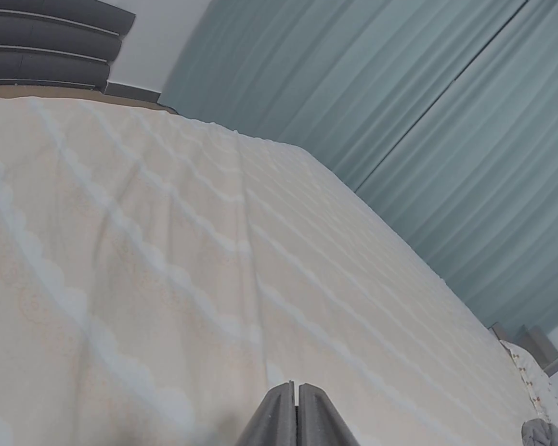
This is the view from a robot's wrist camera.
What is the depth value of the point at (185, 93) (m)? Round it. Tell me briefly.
The point at (185, 93) is at a depth of 1.83 m.
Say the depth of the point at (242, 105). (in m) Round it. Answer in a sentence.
In camera coordinates, the point at (242, 105) has a depth of 1.62 m.
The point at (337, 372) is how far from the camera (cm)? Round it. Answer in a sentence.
The point at (337, 372) lies at roughly 20 cm from the camera.
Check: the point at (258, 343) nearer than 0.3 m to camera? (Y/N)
Y
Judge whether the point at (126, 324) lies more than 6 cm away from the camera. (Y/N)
Y
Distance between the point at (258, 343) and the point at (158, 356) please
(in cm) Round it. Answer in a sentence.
In the real scene, the point at (258, 343) and the point at (158, 356) are separated by 7 cm, point to point.
